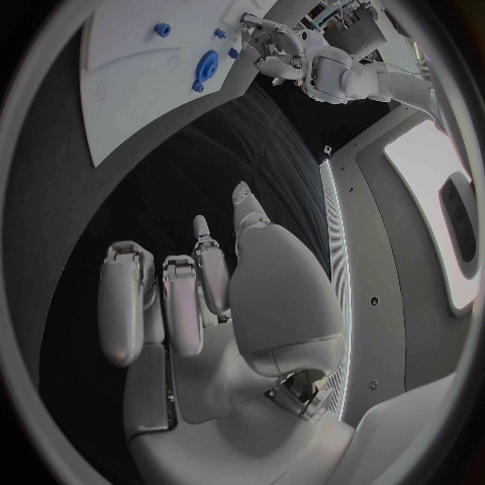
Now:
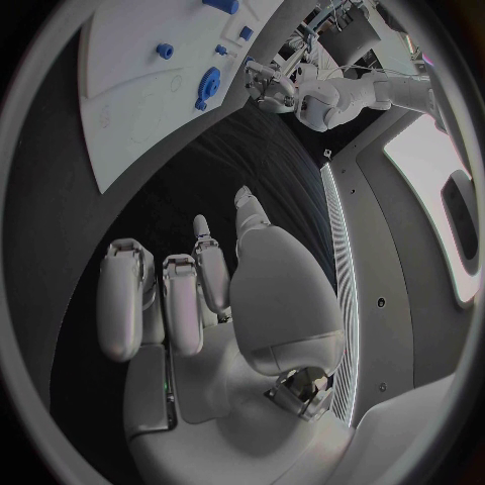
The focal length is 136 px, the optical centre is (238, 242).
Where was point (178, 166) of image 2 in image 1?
[175, 150]
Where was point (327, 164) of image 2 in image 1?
[327, 160]
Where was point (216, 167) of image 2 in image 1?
[214, 153]
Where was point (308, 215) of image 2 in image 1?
[305, 209]
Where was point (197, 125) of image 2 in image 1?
[194, 108]
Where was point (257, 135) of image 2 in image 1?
[256, 126]
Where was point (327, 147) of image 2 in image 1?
[328, 143]
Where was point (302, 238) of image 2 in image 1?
[298, 231]
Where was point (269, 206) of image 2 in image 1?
[265, 196]
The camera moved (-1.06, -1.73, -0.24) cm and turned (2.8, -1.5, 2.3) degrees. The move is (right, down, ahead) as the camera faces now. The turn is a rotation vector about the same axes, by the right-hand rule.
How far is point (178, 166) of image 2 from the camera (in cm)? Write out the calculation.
In image 1: (175, 150)
Lens distortion: too large to triangulate
Depth ≈ 58.4 cm
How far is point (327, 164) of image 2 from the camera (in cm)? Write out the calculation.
In image 1: (327, 160)
Lens distortion: too large to triangulate
Depth ≈ 264.5 cm
